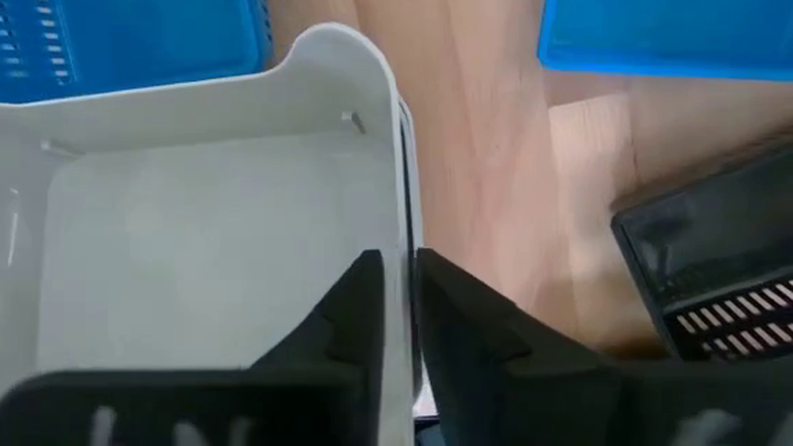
For the black basket @ [706, 238] to reach the blue basket @ [82, 21], which vertical direction in the image does it need to move?
Answer:
up
Does 30cm of forward motion overshoot the black basket @ [706, 238], in terms of where the gripper's fingertips end up? (yes/no)
Answer:
yes
Going by the photo, to move the blue basket @ [82, 21] to where the black basket @ [706, 238] is, would you go right or left?
Answer:
right
Would advancing the gripper 10cm along its pointing direction leave the fingertips short of the point level with the blue basket @ [82, 21]? (yes/no)
Answer:
yes
